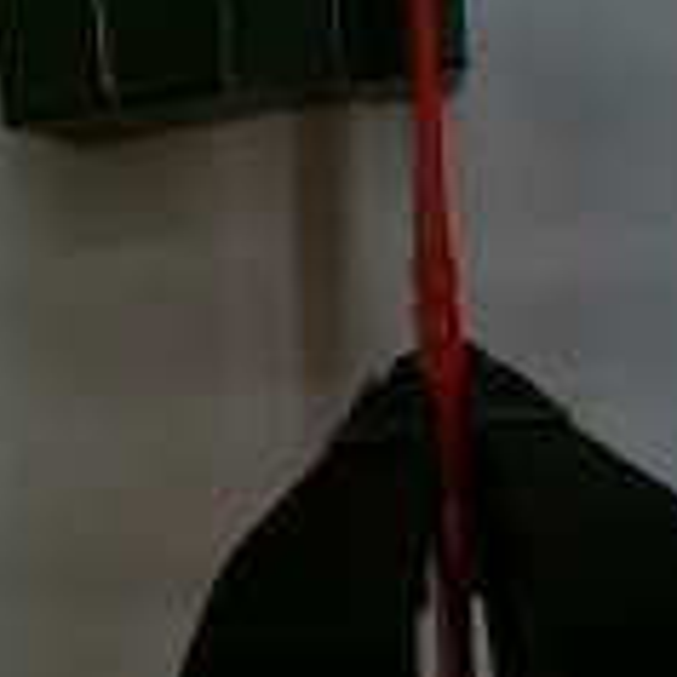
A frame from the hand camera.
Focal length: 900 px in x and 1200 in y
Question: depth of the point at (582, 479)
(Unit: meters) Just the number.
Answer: 0.095

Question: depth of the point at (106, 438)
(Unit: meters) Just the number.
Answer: 0.208

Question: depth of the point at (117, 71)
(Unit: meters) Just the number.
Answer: 0.165

